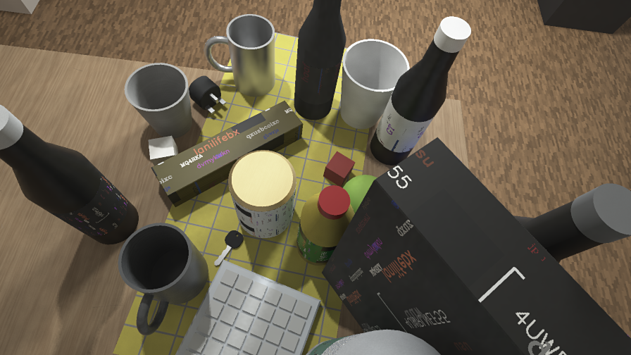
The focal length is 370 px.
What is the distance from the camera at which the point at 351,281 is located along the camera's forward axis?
369 mm

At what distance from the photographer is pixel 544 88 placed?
1.570m

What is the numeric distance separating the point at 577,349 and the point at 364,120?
39.9 cm

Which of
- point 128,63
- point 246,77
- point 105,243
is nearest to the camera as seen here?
point 105,243

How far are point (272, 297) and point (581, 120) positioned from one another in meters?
1.623

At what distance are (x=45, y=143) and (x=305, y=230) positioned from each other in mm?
244

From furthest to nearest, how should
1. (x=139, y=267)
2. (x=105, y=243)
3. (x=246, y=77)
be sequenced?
(x=246, y=77), (x=105, y=243), (x=139, y=267)

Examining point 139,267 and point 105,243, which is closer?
point 139,267

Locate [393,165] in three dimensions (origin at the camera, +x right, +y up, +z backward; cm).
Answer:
(11.6, 1.8, -54.5)

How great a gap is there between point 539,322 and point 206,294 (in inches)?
13.83

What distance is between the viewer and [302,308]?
0.432 m

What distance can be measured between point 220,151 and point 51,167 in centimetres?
19.9

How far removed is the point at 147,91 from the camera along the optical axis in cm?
50.4

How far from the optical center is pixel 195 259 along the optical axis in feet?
1.259

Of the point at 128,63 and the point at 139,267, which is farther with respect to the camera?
the point at 128,63

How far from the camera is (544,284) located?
0.196 metres

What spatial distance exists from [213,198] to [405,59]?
1.053 ft

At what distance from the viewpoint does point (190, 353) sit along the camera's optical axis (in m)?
0.401

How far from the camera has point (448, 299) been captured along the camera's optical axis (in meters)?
0.215

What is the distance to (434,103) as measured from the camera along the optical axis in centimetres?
41.7

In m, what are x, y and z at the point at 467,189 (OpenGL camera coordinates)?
(0.090, -0.007, -0.216)

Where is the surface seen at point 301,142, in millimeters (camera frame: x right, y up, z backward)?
(-21, 52, -548)

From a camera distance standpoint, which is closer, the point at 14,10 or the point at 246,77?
the point at 246,77
